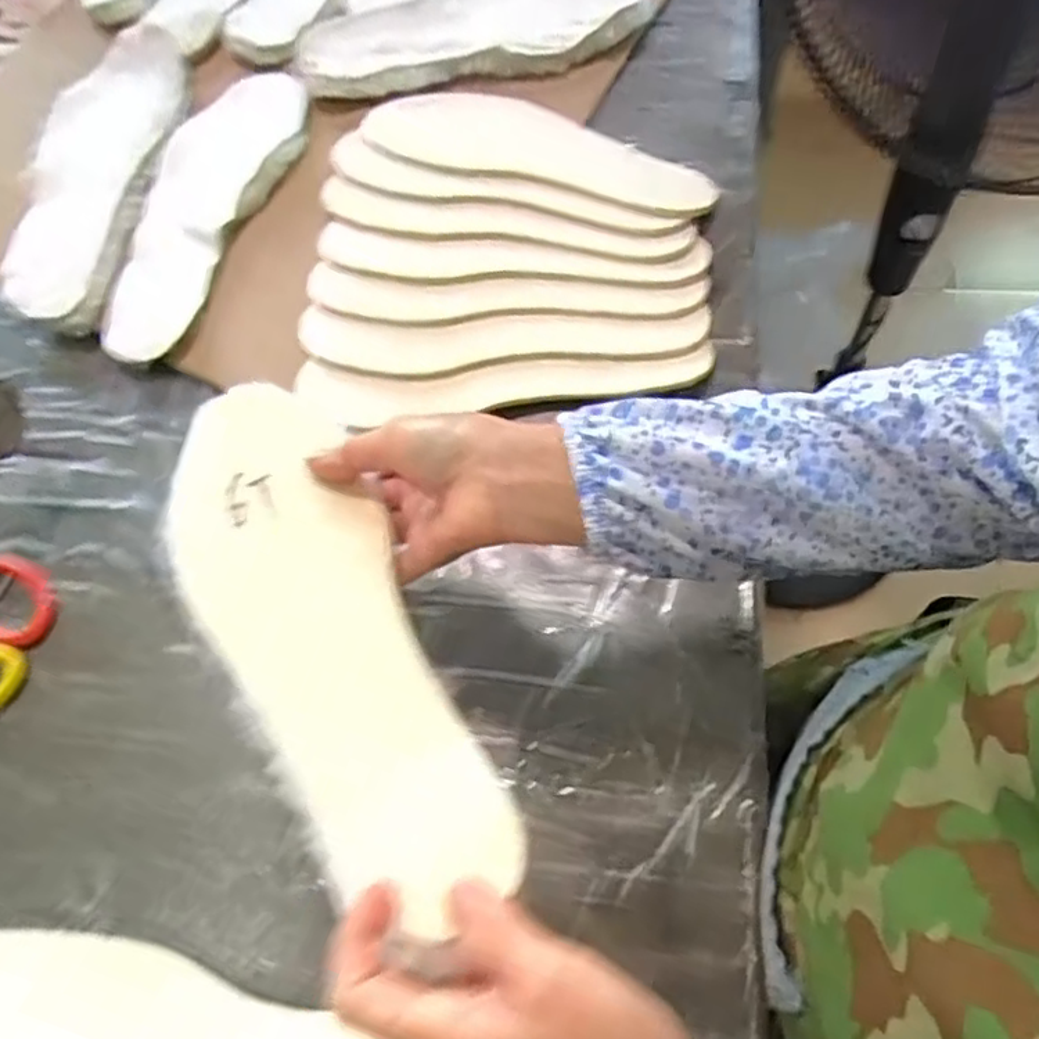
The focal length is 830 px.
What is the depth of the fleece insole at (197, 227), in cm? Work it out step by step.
Edges: (287, 74), (106, 353)
Physical size: about 25.7 cm
Apparent size = sqrt((287 - 106)^2 + (353 - 74)^2) = 333 px
Distance = focal length * physical size / apparent size = 830 * 25.7 / 333 = 64.1 cm
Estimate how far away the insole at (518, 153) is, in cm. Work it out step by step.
Edges: (366, 114), (716, 187)
Physical size: about 27.6 cm
Apparent size = sqrt((716 - 366)^2 + (187 - 114)^2) = 358 px
Distance = focal length * physical size / apparent size = 830 * 27.6 / 358 = 64.0 cm
